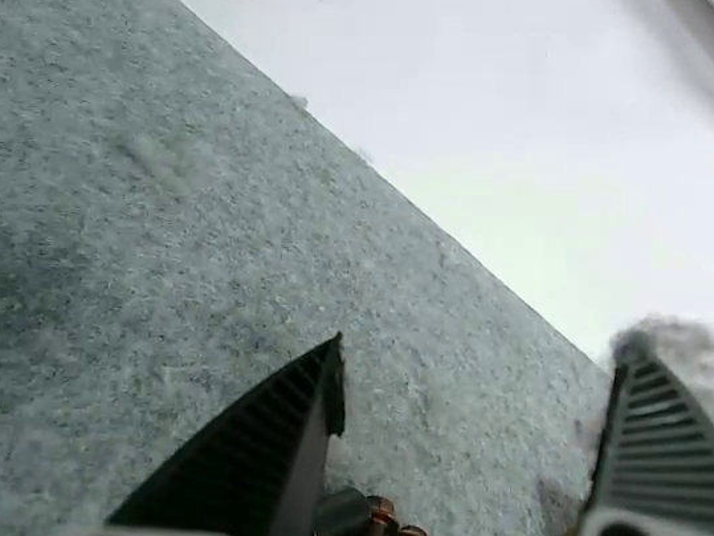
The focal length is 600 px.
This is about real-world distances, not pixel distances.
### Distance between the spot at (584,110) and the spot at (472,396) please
I get 218 mm.

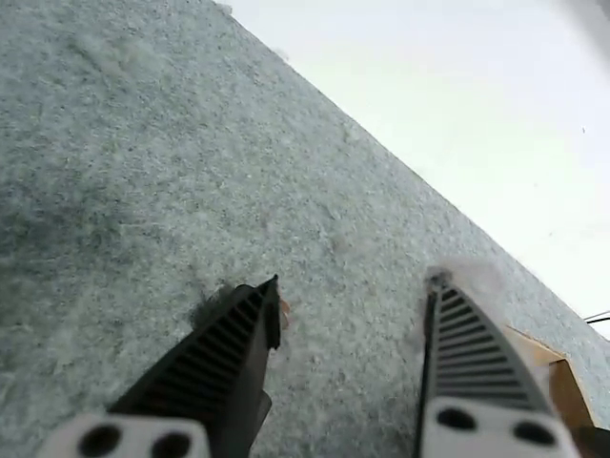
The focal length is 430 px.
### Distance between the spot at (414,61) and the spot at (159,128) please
I get 263 mm.

